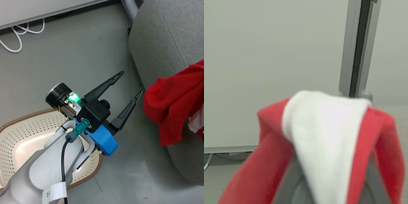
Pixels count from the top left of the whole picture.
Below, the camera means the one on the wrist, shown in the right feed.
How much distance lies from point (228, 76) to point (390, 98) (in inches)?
16.36

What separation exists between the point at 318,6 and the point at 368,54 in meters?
0.169

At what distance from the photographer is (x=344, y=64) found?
70.6cm

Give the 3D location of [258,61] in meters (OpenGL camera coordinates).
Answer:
(-0.109, 0.093, -0.680)

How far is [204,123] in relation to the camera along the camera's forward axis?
0.748m

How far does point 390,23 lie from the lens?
2.169ft

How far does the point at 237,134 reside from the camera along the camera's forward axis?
2.540ft

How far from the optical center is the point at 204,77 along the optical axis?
687 mm

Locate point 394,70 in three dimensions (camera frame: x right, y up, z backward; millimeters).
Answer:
(227, 81, -723)

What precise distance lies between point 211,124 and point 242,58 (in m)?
0.195

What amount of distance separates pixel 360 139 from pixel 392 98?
0.724m

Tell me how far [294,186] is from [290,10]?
0.603m

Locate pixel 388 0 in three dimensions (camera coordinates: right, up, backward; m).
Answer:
(0.185, 0.229, -0.635)

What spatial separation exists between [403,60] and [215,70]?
17.91 inches

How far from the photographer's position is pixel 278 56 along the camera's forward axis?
678mm

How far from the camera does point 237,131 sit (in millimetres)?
768

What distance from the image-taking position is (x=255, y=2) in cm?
61.4

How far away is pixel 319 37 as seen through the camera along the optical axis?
2.180ft
